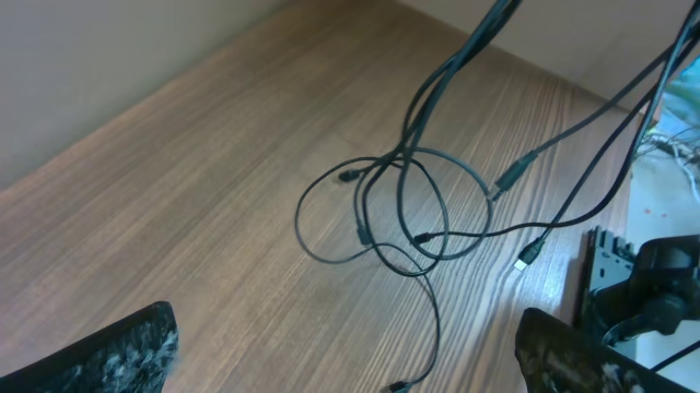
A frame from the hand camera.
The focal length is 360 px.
Tell me the distance from the viewpoint to pixel column 413, row 18. Give it in cm.
approx. 84.2 cm
Which object has the greater depth, pixel column 446, row 334 or pixel column 665, row 52?
pixel column 665, row 52
Pixel column 306, row 42: more than 40 cm from the lens or not?
yes
What's the length of the vector from pixel column 446, row 334 to pixel column 586, row 367 in cm?
approx. 41.3 cm
Find the depth of pixel column 174, row 86. Give it in cm.
approx. 60.2 cm
Do you think pixel column 586, row 367 or pixel column 245, row 322 is closer to the camera?
pixel column 586, row 367
Compute the norm of the vector from pixel column 174, row 86 to pixel column 306, row 42. Give it in cm.
approx. 27.8 cm
